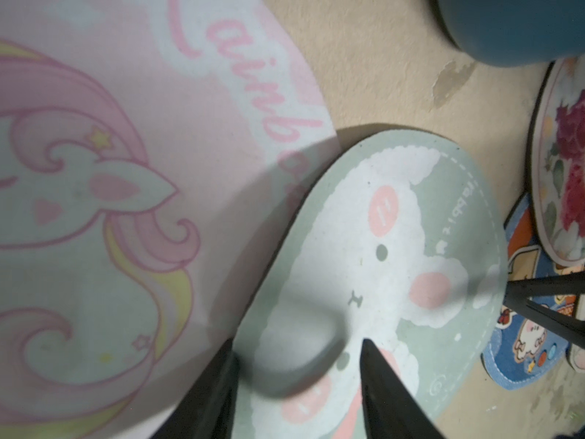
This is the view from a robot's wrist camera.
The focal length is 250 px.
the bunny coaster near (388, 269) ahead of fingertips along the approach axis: 2.9 centimeters
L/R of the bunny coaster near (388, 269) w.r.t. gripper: right
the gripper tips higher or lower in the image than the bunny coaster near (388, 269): lower
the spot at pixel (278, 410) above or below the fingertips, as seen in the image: below
